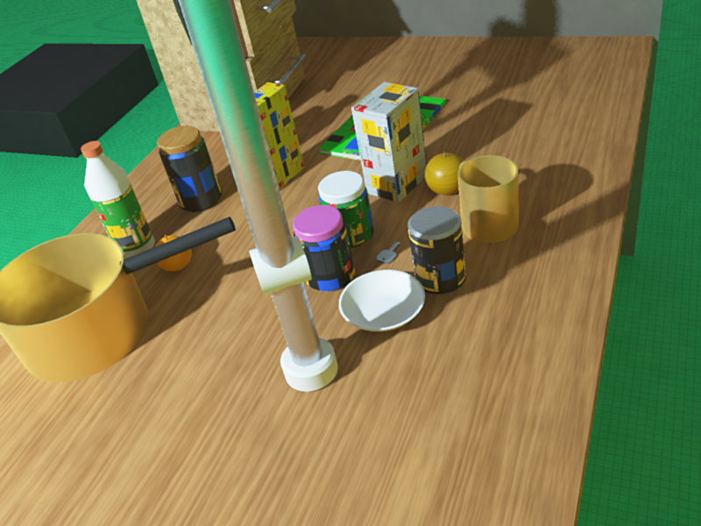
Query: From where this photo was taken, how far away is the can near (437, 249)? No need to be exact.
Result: 980 millimeters
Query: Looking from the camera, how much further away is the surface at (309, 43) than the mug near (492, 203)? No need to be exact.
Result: 748 millimeters
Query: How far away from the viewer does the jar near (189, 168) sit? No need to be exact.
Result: 1245 millimeters
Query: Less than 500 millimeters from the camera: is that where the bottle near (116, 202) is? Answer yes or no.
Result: No
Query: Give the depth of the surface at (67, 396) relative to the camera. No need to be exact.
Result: 1006 millimeters
